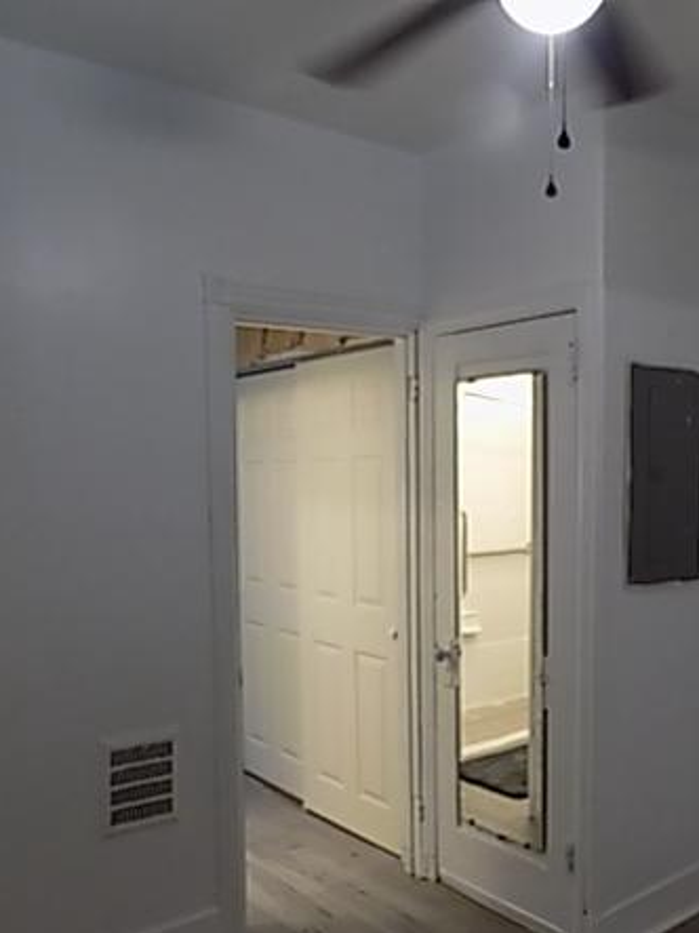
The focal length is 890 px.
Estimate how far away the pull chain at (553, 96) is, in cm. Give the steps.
Edges: (551, 37), (551, 199)
Physical size ~ 25.9 cm
Size in pixels = 199 - 37 = 162 px
Distance = focal length * physical size / size in pixels = 890 * 25.9 / 162 = 142.3 cm
